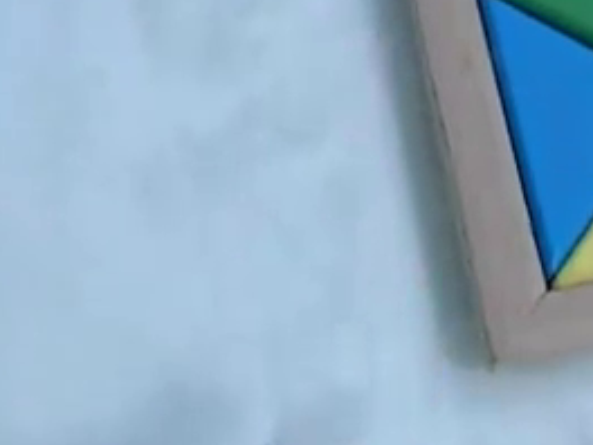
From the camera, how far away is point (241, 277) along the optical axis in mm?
158

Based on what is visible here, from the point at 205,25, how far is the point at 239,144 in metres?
0.023

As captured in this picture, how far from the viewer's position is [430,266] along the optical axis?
0.154 meters

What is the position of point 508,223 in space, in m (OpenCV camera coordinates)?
(0.031, 0.000, 0.149)

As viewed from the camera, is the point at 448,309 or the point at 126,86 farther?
the point at 126,86

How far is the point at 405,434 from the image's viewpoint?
14.6cm

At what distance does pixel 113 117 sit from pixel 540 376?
0.080 metres

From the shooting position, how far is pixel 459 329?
0.150m

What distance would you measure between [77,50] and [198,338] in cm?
5.5

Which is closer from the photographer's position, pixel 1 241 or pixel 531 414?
pixel 531 414

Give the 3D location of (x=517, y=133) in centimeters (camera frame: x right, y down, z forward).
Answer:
(3.3, -1.3, 15.2)

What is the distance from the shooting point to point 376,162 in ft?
0.529

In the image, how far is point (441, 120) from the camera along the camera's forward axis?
0.158 metres

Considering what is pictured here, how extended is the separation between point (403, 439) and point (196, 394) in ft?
0.105

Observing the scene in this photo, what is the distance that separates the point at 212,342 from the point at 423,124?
4.8 cm

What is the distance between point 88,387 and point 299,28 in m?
0.068

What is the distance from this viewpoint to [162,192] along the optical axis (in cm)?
16.4

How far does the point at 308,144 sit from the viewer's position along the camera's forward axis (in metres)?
0.164

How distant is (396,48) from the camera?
0.551ft

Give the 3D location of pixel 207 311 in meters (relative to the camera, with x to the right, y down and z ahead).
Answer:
(-0.014, 0.014, 0.156)
